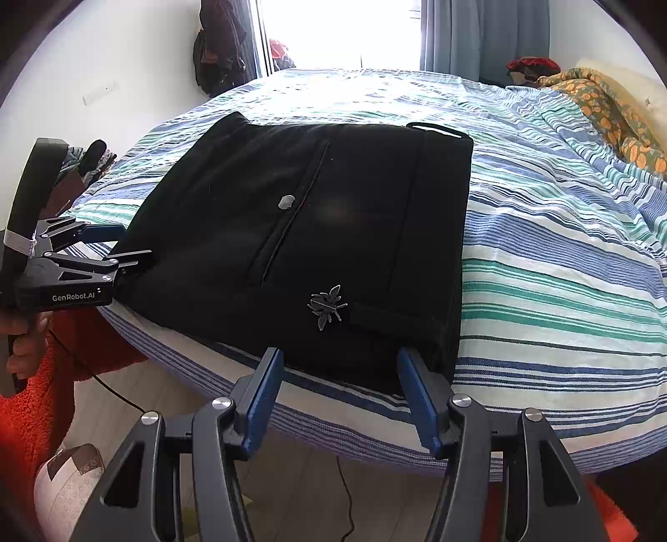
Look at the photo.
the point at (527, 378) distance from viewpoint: 12 centimetres
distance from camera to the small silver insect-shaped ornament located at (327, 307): 13 centimetres
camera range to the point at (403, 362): 11 centimetres
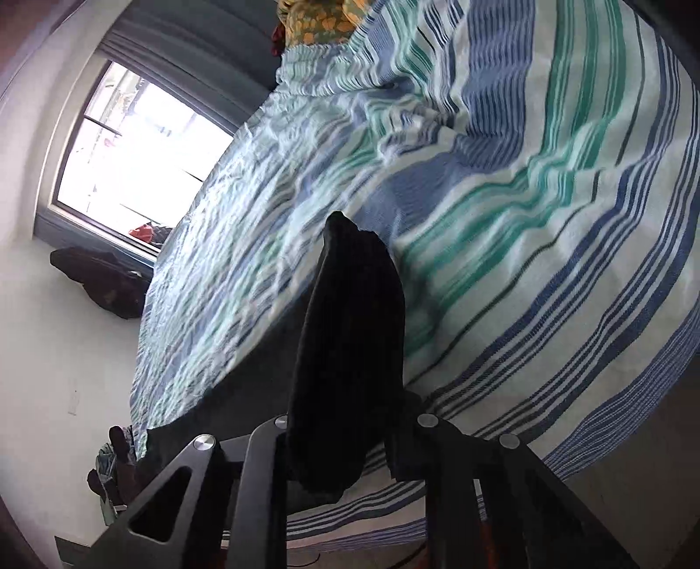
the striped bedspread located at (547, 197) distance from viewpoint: 11 centimetres
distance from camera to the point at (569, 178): 10 centimetres
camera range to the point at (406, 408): 9 centimetres
